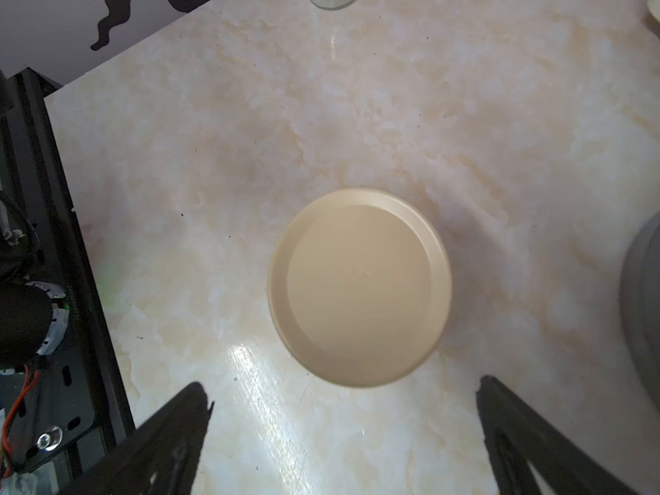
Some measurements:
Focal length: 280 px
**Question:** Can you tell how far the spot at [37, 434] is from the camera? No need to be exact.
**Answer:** 0.23 meters

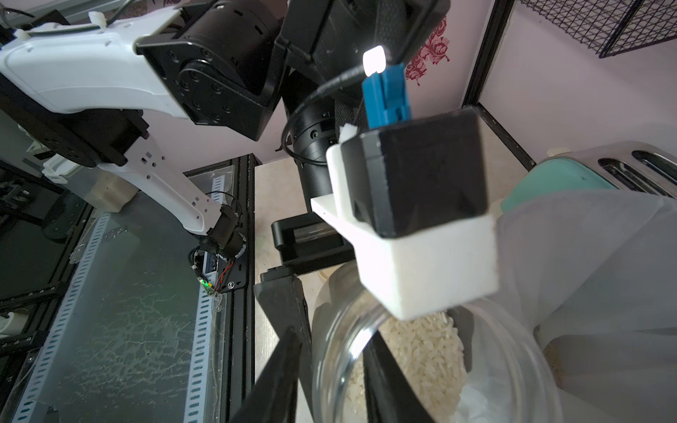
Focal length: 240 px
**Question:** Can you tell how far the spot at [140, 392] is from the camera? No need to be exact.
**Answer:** 0.46 meters

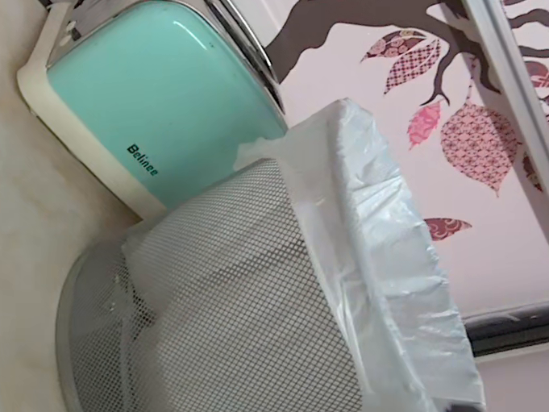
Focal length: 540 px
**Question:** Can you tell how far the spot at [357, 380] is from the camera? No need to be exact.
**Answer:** 0.34 meters

